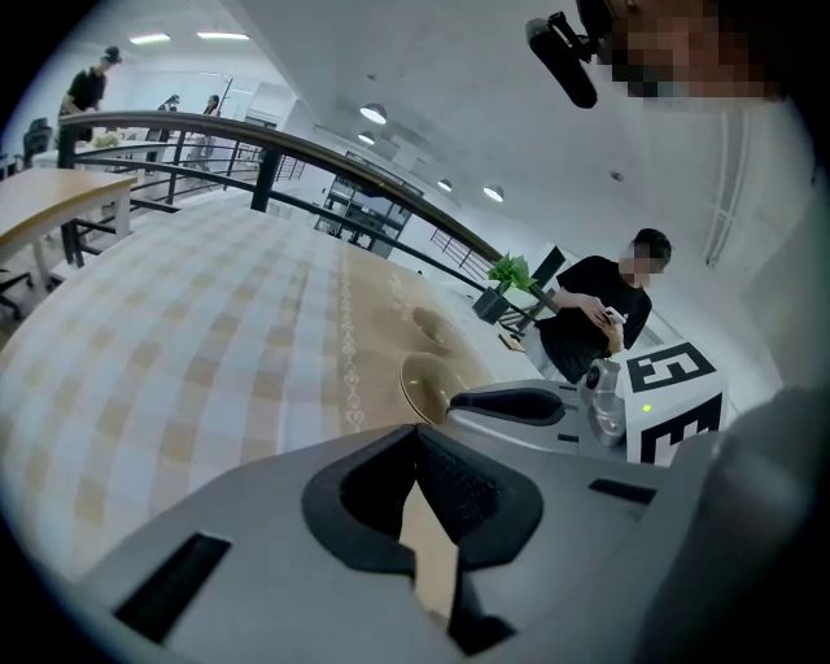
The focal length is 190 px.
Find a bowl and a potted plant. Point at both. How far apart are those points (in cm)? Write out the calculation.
Bowl: at (431, 381), depth ≈ 28.3 cm
Potted plant: at (511, 270), depth ≈ 60.4 cm
Gap in the image plane ≈ 40.8 cm
Depth gap = 60.4 - 28.3 = 32.1 cm
Straight-line distance = √(gap in the image plane² + depth gap²) = √(40.8² + 32.1²) = 51.9 cm
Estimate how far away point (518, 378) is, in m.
0.526
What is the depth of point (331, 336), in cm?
27.2
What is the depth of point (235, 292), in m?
0.223
